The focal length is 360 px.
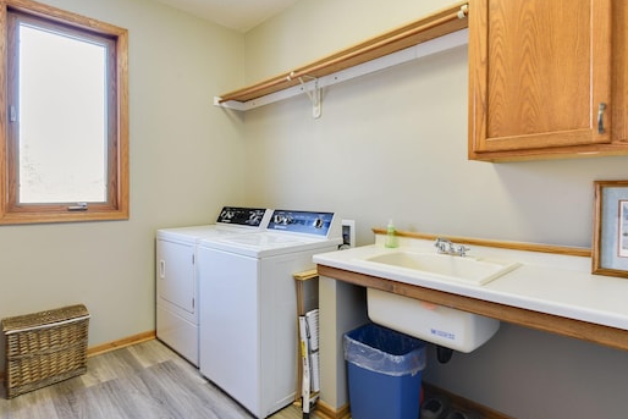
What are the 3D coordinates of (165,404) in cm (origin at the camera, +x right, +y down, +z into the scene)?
(-80, 105, 193)

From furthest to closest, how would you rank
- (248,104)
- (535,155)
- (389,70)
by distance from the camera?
(248,104)
(389,70)
(535,155)

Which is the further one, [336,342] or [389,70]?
[389,70]

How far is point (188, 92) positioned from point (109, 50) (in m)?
0.63

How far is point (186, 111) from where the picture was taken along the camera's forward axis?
2.84 meters

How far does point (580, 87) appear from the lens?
4.12 ft

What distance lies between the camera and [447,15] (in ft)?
5.40

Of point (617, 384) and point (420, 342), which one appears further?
point (420, 342)

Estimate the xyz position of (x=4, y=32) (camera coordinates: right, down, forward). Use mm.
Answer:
(-1865, -1066, 1982)

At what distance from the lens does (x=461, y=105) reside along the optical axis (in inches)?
73.1

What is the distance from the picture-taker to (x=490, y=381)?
1.87 metres

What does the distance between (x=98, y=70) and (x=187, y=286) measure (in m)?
1.70

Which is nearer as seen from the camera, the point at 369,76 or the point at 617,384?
the point at 617,384

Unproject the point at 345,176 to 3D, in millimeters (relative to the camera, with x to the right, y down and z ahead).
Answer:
(206, -228, 2423)

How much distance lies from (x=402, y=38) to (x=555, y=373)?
1725mm

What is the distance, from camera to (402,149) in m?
2.11

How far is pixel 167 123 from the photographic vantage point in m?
2.74

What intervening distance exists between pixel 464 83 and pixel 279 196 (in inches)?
63.6

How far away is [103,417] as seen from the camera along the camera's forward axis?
1.82 meters

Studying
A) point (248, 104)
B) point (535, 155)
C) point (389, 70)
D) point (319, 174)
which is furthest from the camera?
point (248, 104)

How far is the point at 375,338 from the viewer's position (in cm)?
196

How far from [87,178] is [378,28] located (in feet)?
7.35

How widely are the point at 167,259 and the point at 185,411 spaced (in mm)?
1033
